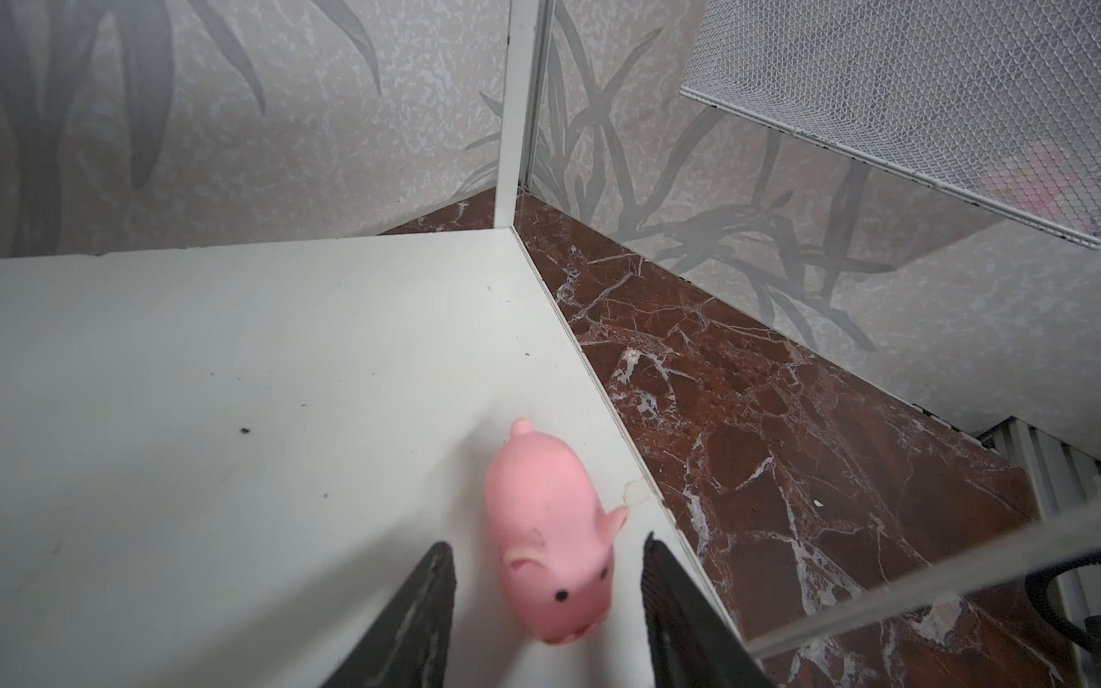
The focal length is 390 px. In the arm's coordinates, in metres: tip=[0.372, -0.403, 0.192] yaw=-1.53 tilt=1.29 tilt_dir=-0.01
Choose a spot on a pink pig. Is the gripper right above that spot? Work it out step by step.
Pink pig: at (549, 536)
Spot straight below the gripper: (545, 565)
Gap right in the picture ≈ 0.000 m
Gap up in the picture ≈ 0.002 m
Picture right, in the arm's axes = (cos(yaw), sin(yaw)) = (cos(-1.53), sin(-1.53)) = (0.041, -0.999)
Picture up, in the arm's axes = (-sin(yaw), cos(yaw)) = (0.999, 0.041)
Move = gap right × picture right + gap up × picture up = 0.000 × (0.041, -0.999) + 0.002 × (0.999, 0.041) = (0.002, 0.000) m
New position = tip + move = (0.372, -0.403) + (0.002, 0.000) = (0.374, -0.403) m
Distance to move = √(0.002² + 0.000²) = 0.002 m
Lined up (within 0.02 m)? 0.002 < 0.02, so yes
